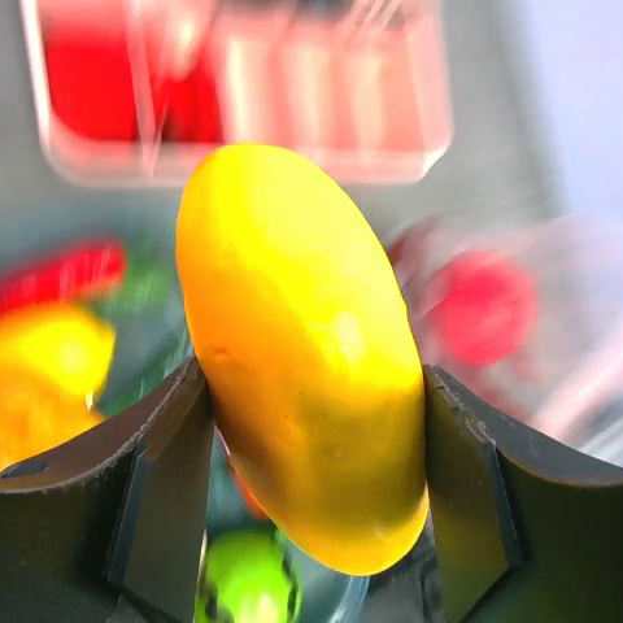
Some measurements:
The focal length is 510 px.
To grasp the yellow toy fruit seen at [300, 349], the gripper must open about 49 mm.
A ruler laid along the yellow toy fruit seen at [300, 349] would read about 111 mm.
